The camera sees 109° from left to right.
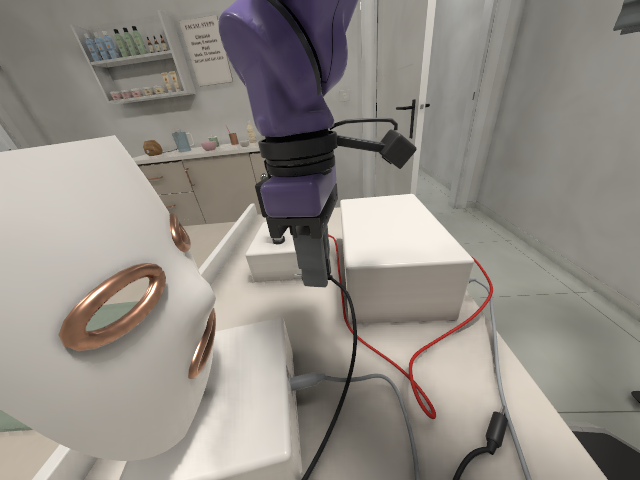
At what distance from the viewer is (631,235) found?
3.803ft

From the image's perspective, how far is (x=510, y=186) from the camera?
1932 mm

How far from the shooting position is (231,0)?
170.5cm

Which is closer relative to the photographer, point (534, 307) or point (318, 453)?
point (318, 453)

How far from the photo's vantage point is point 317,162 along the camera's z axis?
191mm

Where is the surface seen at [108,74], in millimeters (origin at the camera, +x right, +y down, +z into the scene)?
(-1778, -1392, 1940)

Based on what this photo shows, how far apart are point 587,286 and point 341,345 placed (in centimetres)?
188.8

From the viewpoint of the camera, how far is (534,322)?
120.7 cm

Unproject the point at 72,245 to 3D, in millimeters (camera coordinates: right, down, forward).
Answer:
(-108, 2, 101)

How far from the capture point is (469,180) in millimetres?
2296

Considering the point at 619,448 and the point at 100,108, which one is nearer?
the point at 619,448

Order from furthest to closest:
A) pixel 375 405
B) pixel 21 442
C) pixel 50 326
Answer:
pixel 21 442 → pixel 375 405 → pixel 50 326

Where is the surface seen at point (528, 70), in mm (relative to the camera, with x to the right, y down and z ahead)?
(1515, -1232, 1676)

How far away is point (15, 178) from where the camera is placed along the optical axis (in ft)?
0.29

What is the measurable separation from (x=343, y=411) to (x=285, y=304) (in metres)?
0.19

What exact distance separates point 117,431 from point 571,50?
237.8 centimetres

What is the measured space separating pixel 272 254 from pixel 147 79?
2489 mm

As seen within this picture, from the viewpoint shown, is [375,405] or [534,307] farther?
[534,307]

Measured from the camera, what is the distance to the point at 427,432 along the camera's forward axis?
9.08 inches

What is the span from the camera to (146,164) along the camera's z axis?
1.86 metres

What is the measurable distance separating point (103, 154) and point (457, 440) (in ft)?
1.20

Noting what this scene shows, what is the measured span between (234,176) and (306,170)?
73.69 inches

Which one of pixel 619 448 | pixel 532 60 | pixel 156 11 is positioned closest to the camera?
pixel 619 448
